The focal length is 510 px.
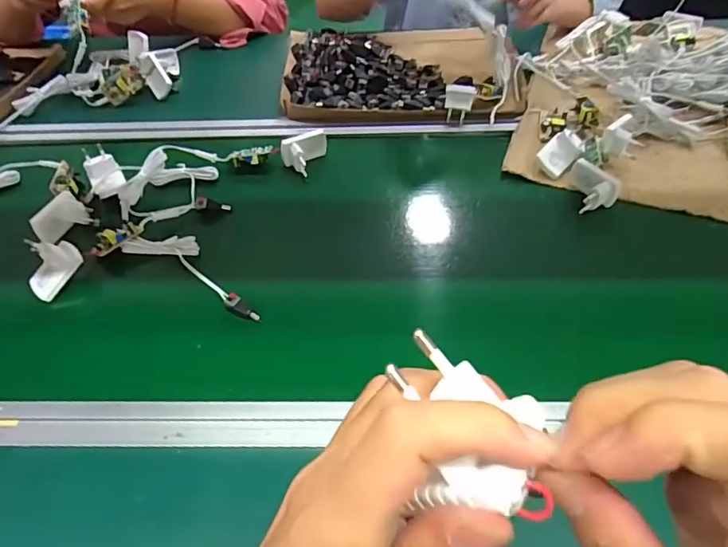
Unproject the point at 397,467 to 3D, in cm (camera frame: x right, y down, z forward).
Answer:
(0.8, 4.8, 12.5)

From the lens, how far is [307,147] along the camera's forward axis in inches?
26.13

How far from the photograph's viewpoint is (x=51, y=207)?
1.896 feet

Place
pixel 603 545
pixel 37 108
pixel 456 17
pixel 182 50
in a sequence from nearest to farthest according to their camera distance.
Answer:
pixel 603 545 → pixel 37 108 → pixel 182 50 → pixel 456 17

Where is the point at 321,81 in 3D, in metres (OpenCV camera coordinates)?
(-0.063, -0.282, 0.746)

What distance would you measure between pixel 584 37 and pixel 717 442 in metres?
0.891

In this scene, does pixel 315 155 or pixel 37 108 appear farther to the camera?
pixel 37 108

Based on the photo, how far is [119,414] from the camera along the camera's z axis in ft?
1.510

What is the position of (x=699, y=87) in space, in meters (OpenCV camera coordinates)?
(0.470, -0.260, 0.709)

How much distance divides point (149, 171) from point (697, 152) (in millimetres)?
707

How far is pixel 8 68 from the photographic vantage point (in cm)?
88.8

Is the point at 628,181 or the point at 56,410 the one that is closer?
the point at 56,410

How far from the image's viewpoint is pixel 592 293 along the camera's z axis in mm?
857

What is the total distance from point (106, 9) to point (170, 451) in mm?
711

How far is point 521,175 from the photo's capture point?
642mm

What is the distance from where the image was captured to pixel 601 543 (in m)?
0.136

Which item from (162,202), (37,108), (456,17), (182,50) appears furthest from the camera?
(456,17)

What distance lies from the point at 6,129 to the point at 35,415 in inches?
19.88

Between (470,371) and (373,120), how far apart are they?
0.614 metres

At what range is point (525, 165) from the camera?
25.55 inches

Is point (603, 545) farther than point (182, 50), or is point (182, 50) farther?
point (182, 50)

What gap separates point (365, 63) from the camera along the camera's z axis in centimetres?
77.4

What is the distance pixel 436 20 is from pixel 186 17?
473mm
